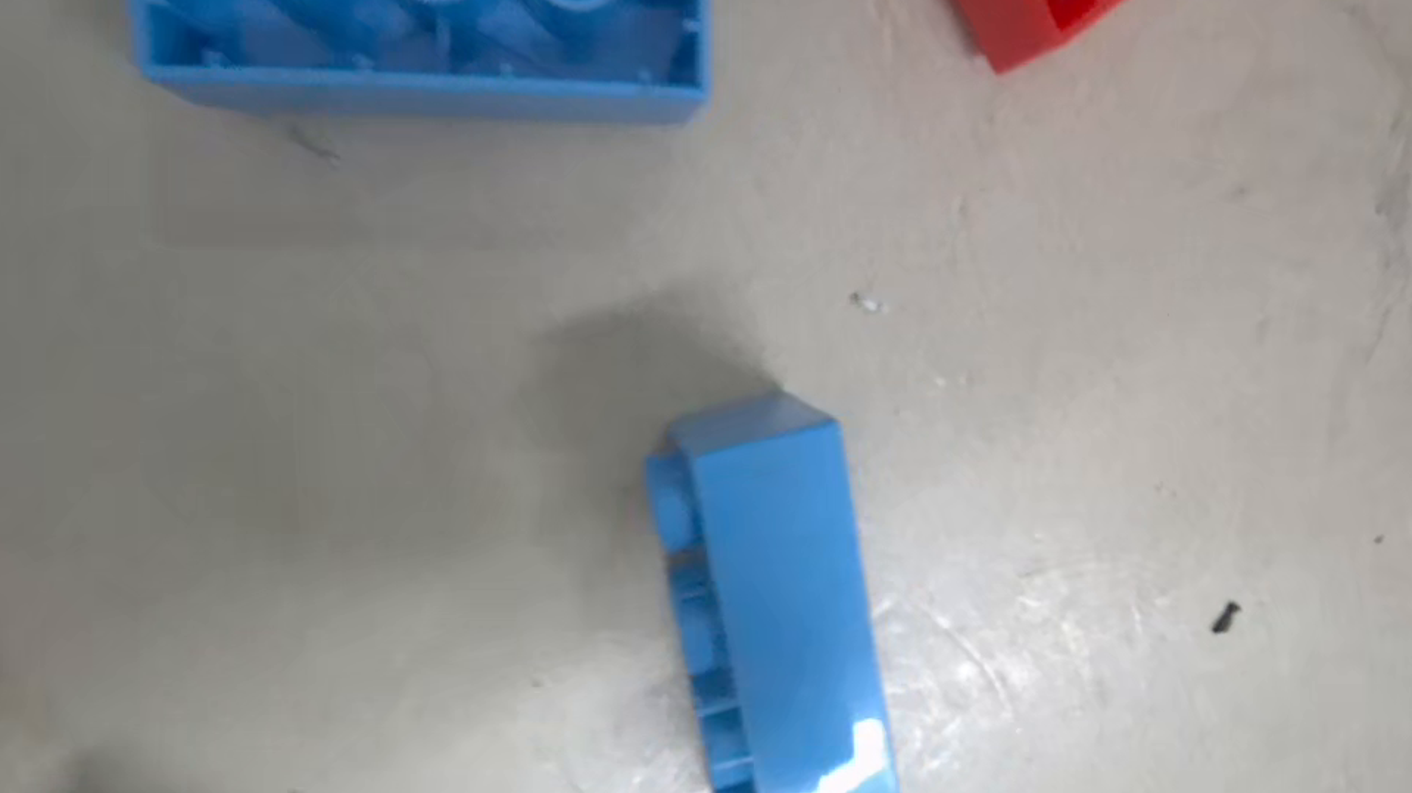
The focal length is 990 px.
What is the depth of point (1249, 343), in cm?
16.3
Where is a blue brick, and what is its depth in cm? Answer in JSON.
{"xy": [756, 517], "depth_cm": 12.2}
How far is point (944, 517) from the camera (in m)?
0.16
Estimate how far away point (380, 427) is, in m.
0.14
